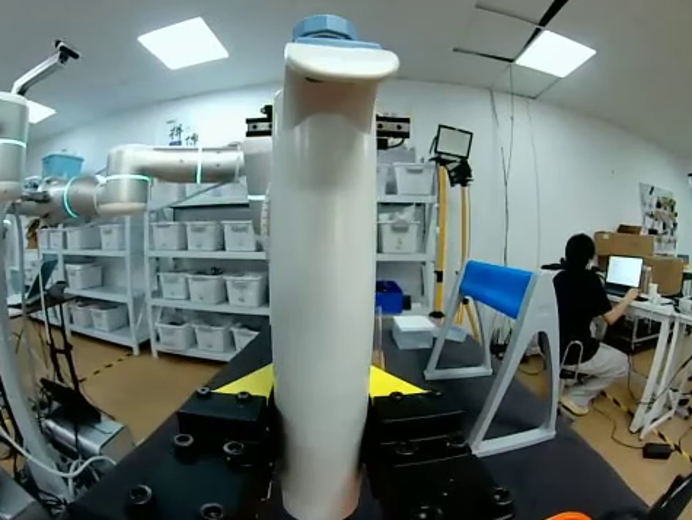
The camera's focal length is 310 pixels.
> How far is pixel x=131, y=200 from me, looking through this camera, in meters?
Roughly 0.609 m.
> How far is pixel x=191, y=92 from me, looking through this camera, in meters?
Roughly 2.597 m.
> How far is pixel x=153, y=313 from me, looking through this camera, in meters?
Roughly 2.436 m.
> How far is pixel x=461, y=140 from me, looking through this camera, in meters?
Roughly 1.896 m.
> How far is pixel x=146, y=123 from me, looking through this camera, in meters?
Roughly 2.659 m.
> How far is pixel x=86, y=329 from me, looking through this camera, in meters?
Roughly 2.295 m.
